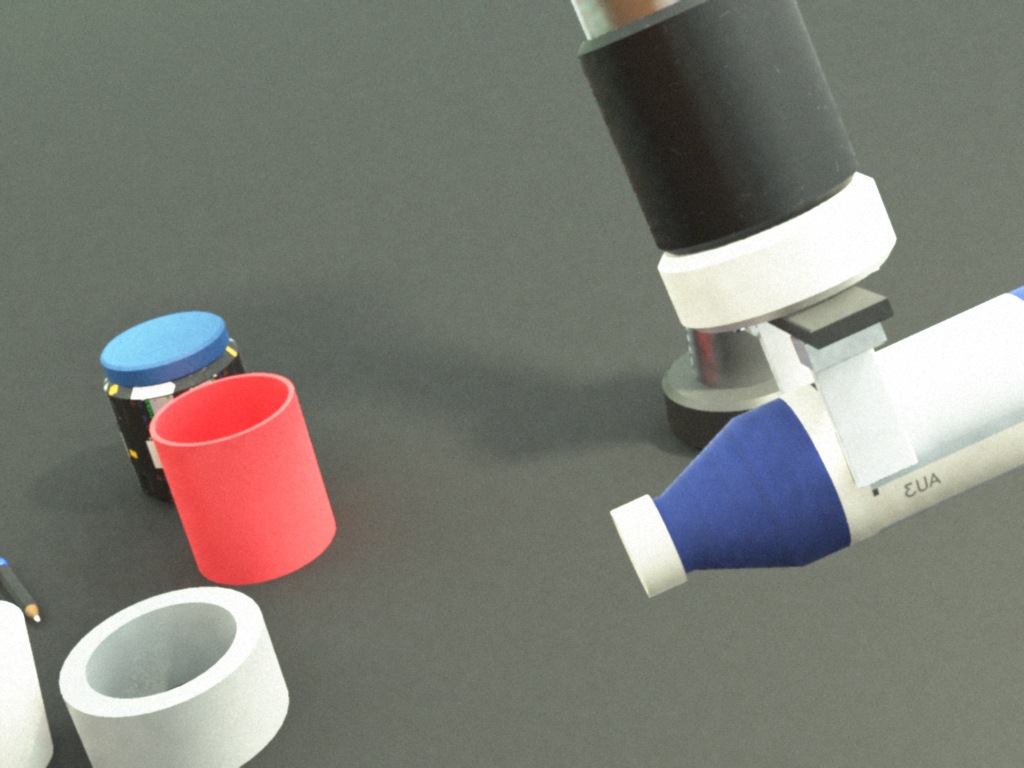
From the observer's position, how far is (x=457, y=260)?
1.251 m

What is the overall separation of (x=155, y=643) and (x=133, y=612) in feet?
0.066

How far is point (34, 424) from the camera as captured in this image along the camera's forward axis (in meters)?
1.127

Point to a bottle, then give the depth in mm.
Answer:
(803, 475), 452 mm

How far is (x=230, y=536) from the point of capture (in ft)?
2.773

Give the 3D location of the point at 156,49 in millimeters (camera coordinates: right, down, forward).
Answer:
(-555, -522, 2334)

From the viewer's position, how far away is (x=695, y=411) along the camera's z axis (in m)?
0.871

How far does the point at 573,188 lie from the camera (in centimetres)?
135.2

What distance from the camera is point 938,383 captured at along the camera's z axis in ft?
1.494

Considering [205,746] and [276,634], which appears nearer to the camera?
[205,746]

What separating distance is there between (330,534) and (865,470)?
49.1 cm

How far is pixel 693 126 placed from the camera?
42.5 centimetres

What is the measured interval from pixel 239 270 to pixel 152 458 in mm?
422

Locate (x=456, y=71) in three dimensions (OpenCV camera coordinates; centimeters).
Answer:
(-6.8, -38.1, 182.1)

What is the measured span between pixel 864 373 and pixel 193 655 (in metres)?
0.455

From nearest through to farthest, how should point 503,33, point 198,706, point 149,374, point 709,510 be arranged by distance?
point 709,510 → point 198,706 → point 149,374 → point 503,33

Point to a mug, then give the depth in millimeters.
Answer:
[244, 478], 830 millimeters

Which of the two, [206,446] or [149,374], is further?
[149,374]

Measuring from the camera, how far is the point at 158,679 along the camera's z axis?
2.549 feet
